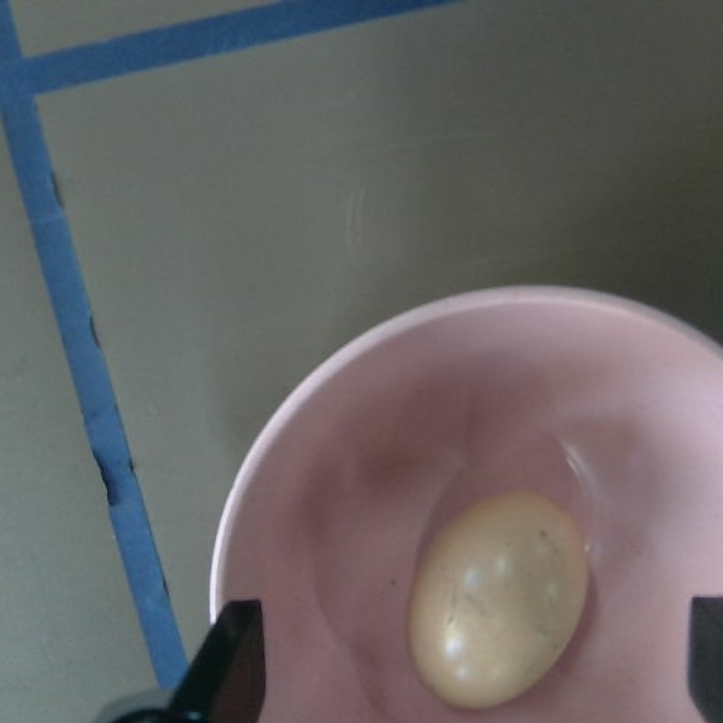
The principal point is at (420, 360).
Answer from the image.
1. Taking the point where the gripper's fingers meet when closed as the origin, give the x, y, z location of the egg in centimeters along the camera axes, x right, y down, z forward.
0.8, 0.0, 1.7
